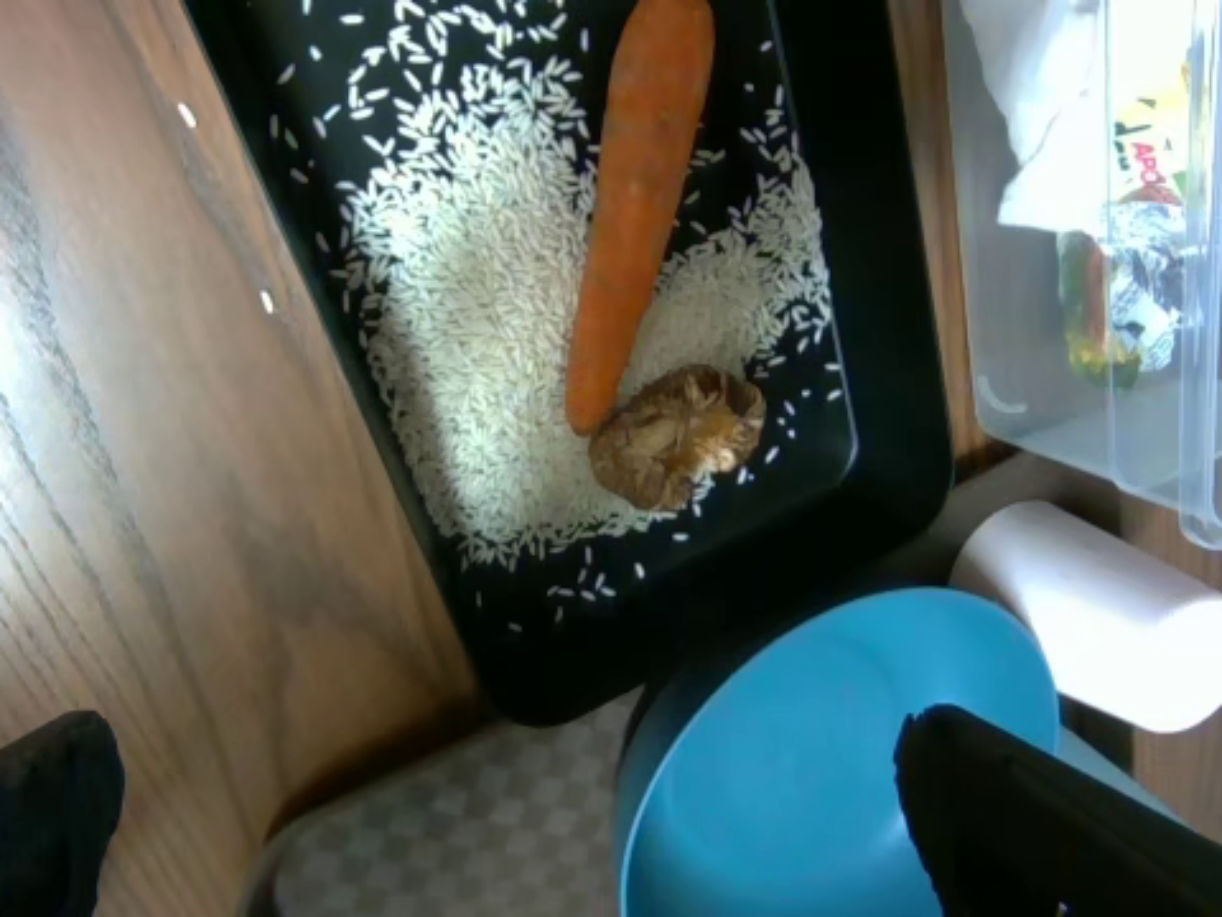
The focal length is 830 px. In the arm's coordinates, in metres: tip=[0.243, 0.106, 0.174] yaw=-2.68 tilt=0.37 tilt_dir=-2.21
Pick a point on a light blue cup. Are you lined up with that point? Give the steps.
Light blue cup: pixel (757, 826)
Spot straight below the gripper: (320, 407)
Error right in the image ≈ 0.182 m
Error up in the image ≈ -0.207 m
Image right, in the arm's axes = (cos(yaw), sin(yaw)) = (cos(-2.68), sin(-2.68)) = (-0.895, -0.445)
Image up, in the arm's axes = (-sin(yaw), cos(yaw)) = (0.445, -0.895)
Move = error right × image right + error up × image up = 0.182 × (-0.895, -0.445) + (-0.207) × (0.445, -0.895) = (-0.255, 0.104) m
Target = tip + move = (0.243, 0.106) + (-0.255, 0.104) = (-0.012, 0.210) m
Length of the move = √((-0.255)² + 0.104²) = 0.275 m
Lined up (within 0.02 m)? 0.275 ≥ 0.02, so no
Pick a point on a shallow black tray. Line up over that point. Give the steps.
Shallow black tray: pixel (793, 526)
Spot straight below the gripper: (320, 407)
Error right in the image ≈ 0.178 m
Error up in the image ≈ -0.057 m
Image right, in the arm's axes = (cos(yaw), sin(yaw)) = (cos(-2.68), sin(-2.68)) = (-0.895, -0.445)
Image up, in the arm's axes = (-sin(yaw), cos(yaw)) = (0.445, -0.895)
Move = error right × image right + error up × image up = 0.178 × (-0.895, -0.445) + (-0.057) × (0.445, -0.895) = (-0.185, -0.028) m
Target = tip + move = (0.243, 0.106) + (-0.185, -0.028) = (0.058, 0.078) m
Length of the move = √((-0.185)² + (-0.028)²) = 0.187 m
Lined up before moving (within 0.02 m)? 0.187 ≥ 0.02, so no
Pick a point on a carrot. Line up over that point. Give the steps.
Carrot: pixel (668, 39)
Spot straight below the gripper: (320, 407)
Error right in the image ≈ 0.099 m
Error up in the image ≈ 0.108 m
Image right, in the arm's axes = (cos(yaw), sin(yaw)) = (cos(-2.68), sin(-2.68)) = (-0.895, -0.445)
Image up, in the arm's axes = (-sin(yaw), cos(yaw)) = (0.445, -0.895)
Move = error right × image right + error up × image up = 0.099 × (-0.895, -0.445) + 0.108 × (0.445, -0.895) = (-0.041, -0.141) m
Target = tip + move = (0.243, 0.106) + (-0.041, -0.141) = (0.202, -0.035) m
Length of the move = √((-0.041)² + (-0.141)²) = 0.147 m
Lined up before moving (within 0.02 m)? 0.147 ≥ 0.02, so no
